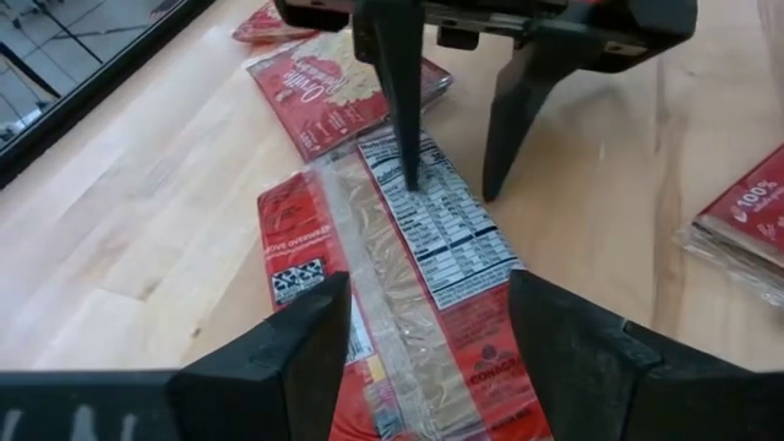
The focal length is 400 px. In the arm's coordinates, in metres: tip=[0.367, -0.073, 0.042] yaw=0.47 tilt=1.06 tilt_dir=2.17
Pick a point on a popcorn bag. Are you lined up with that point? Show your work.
Popcorn bag: at (436, 386)
Going straight down, the gripper lands at: (450, 351)
Error right in the picture ≈ -0.006 m
Error up in the picture ≈ -0.012 m
Picture right, in the arm's axes = (cos(yaw), sin(yaw)) = (cos(0.47), sin(0.47)) = (0.892, 0.453)
Picture up, in the arm's axes = (-sin(yaw), cos(yaw)) = (-0.453, 0.892)
Move = error right × picture right + error up × picture up = -0.006 × (0.892, 0.453) + (-0.012) × (-0.453, 0.892) = (0.000, -0.013) m
New position = tip + move = (0.367, -0.073) + (0.000, -0.013) = (0.367, -0.086) m
Distance to move = √(0.000² + (-0.013)²) = 0.013 m
Lined up (within 0.02 m)? 0.013 < 0.02, so yes
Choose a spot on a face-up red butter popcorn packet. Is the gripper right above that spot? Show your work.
Face-up red butter popcorn packet: at (262, 30)
Going straight down, the gripper lands at: (450, 351)
Error right in the picture ≈ -0.145 m
Error up in the picture ≈ 0.316 m
Picture right, in the arm's axes = (cos(yaw), sin(yaw)) = (cos(0.47), sin(0.47)) = (0.892, 0.453)
Picture up, in the arm's axes = (-sin(yaw), cos(yaw)) = (-0.453, 0.892)
Move = error right × picture right + error up × picture up = -0.145 × (0.892, 0.453) + 0.316 × (-0.453, 0.892) = (-0.272, 0.216) m
New position = tip + move = (0.367, -0.073) + (-0.272, 0.216) = (0.095, 0.143) m
Distance to move = √((-0.272)² + 0.216²) = 0.347 m
Lined up (within 0.02 m)? 0.347 ≥ 0.02, so no
